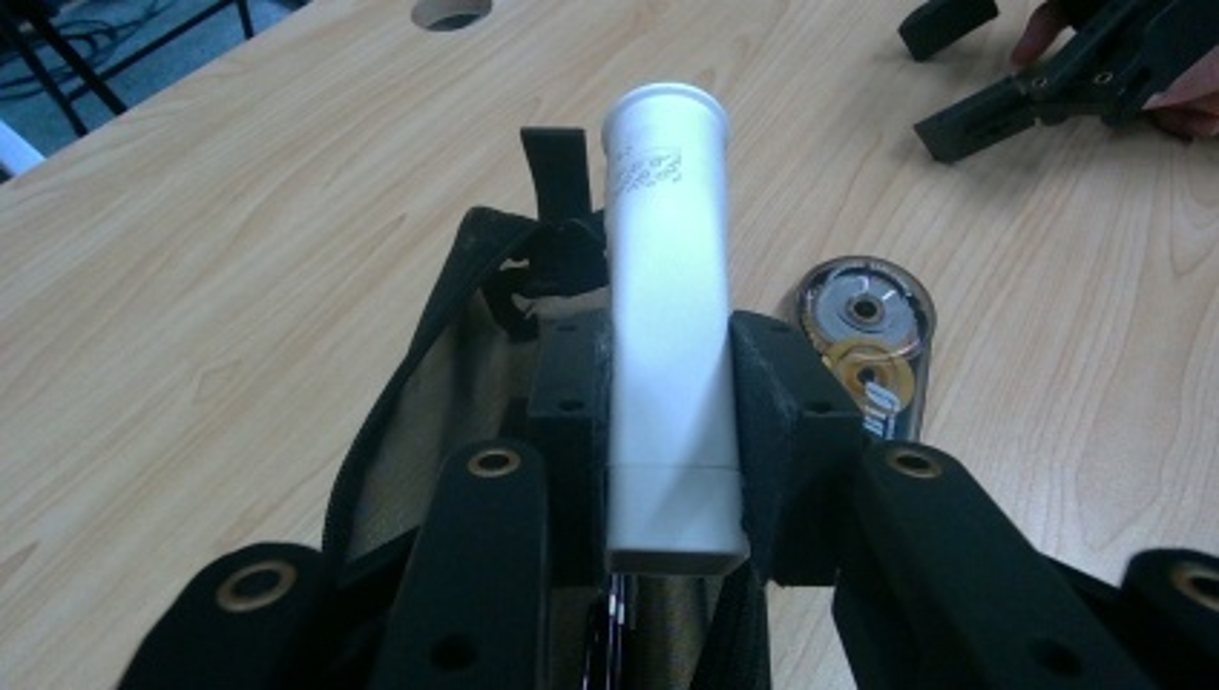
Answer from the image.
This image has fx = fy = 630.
**Width across the white cylindrical tube, please. I need it in m.**
Something like 0.019m.

**What's the depth of the white cylindrical tube in this frame (m)?**
Somewhere near 0.107m.

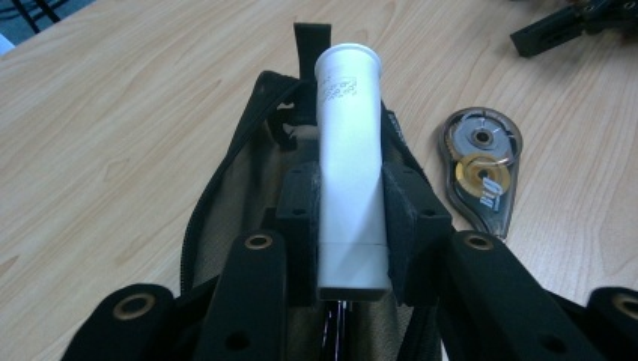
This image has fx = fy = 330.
**Width across the dispenser, please. I need it in m.**
Something like 0.040m.

**What's the depth of the dispenser in this frame (m)?**
Somewhere near 0.195m.

